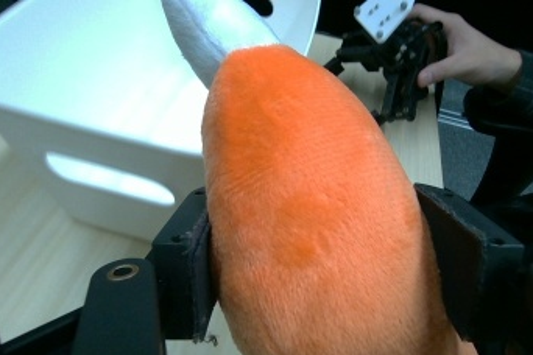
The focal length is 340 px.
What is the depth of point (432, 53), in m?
0.357
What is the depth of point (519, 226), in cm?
46.5
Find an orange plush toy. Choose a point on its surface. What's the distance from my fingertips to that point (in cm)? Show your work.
Where the fingertips would meet: pixel (318, 209), depth ≈ 11.4 cm
Orange plush toy: pixel (324, 271), depth ≈ 6.9 cm
Forward = object depth − fingertip depth = 6.9 − 11.4 = -4.5 cm
Right of the fingertips ≈ -0.3 cm
Down from the fingertips ≈ 1.0 cm
Distance = √(forward² + right² + down²) = √((-4.5)² + (-0.3)² + 1.0²) = 4.6 cm
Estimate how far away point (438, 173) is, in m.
0.391
